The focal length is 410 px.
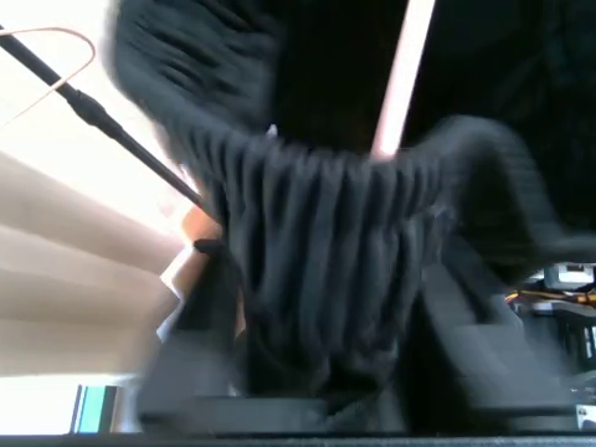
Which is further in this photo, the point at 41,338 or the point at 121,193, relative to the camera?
the point at 121,193

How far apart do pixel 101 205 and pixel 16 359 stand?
370mm

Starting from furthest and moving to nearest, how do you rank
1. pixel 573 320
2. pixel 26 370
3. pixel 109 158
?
pixel 109 158 > pixel 573 320 > pixel 26 370

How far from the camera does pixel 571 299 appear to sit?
0.93m

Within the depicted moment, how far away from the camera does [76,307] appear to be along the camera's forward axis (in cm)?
89.1

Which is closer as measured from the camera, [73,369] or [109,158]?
[73,369]

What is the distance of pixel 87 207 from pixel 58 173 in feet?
0.37

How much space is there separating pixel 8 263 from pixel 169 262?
2.034 feet

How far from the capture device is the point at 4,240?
74.2 centimetres

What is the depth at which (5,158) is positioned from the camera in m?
0.70

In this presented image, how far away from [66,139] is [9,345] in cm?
46.1

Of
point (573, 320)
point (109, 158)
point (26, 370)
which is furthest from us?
point (109, 158)

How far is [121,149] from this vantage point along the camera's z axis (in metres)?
1.05

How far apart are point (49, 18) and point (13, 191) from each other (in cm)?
37.8

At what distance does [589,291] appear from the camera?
932 mm

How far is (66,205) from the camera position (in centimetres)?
86.5

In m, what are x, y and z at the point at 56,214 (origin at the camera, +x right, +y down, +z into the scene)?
(-0.521, -0.020, 0.862)

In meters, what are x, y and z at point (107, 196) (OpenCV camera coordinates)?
(-0.469, -0.066, 0.988)

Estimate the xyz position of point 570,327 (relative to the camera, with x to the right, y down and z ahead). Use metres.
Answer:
(0.582, 0.222, 0.862)

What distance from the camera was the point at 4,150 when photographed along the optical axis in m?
0.70

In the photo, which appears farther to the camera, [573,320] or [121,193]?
[121,193]

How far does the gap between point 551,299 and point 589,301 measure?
88mm

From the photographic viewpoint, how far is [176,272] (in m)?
1.35
